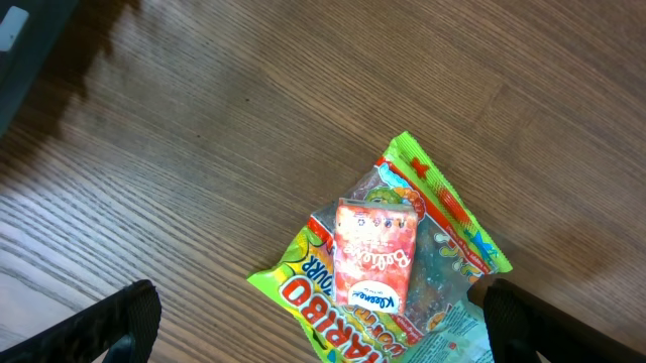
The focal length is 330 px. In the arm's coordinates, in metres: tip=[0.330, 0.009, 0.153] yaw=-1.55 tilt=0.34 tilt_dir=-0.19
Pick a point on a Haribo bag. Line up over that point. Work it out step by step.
Haribo bag: pixel (355, 334)
Going straight down, the gripper lands at: (308, 198)
Offset right in the image ≈ 0.036 m
Offset up in the image ≈ -0.101 m
Image right, in the arm's axes = (cos(yaw), sin(yaw)) = (cos(-1.55), sin(-1.55)) = (0.021, -1.000)
Image up, in the arm's axes = (-sin(yaw), cos(yaw)) = (1.000, 0.021)
Move = offset right × image right + offset up × image up = 0.036 × (0.021, -1.000) + (-0.101) × (1.000, 0.021) = (-0.100, -0.038) m
New position = tip + move = (0.330, 0.009) + (-0.100, -0.038) = (0.230, -0.029) m
Distance to move = √((-0.100)² + (-0.038)²) = 0.107 m
Lined up already (within 0.02 m)? 0.107 ≥ 0.02, so no
